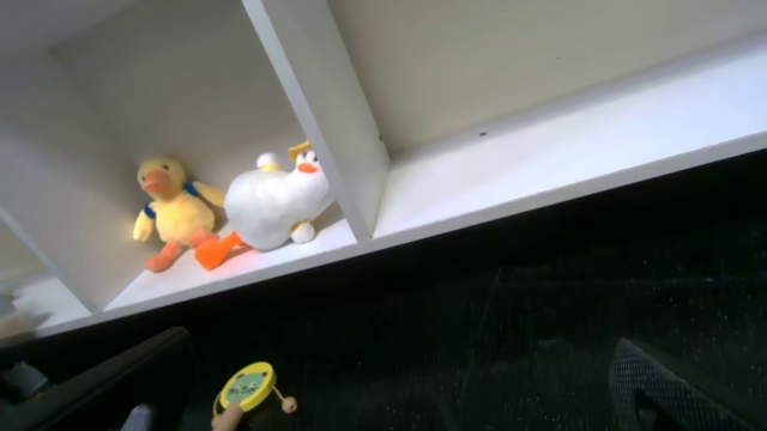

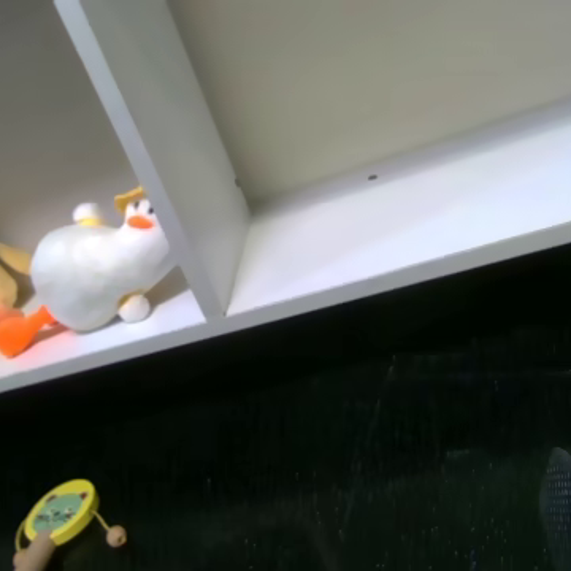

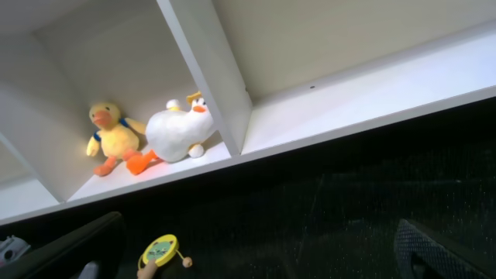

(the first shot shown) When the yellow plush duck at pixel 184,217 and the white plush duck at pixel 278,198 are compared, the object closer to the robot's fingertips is the white plush duck.
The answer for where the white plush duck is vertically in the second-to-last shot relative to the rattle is up.
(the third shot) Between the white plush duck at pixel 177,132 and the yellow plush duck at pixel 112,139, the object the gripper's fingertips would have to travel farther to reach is the yellow plush duck.
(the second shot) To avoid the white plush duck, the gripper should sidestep right.
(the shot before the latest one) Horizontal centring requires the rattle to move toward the right.
